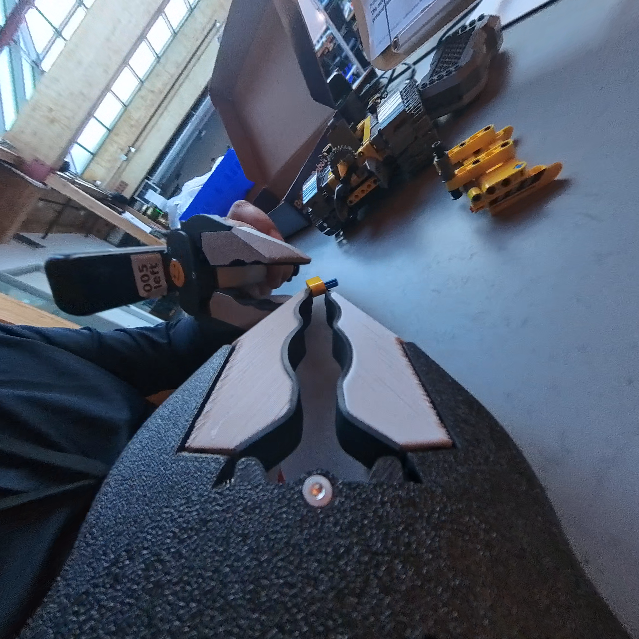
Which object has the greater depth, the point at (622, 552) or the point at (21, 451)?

the point at (21, 451)

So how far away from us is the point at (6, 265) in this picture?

around 351 cm

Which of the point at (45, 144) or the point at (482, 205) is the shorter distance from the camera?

the point at (482, 205)

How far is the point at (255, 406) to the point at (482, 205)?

around 18 cm

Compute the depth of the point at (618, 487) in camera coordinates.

around 8 cm

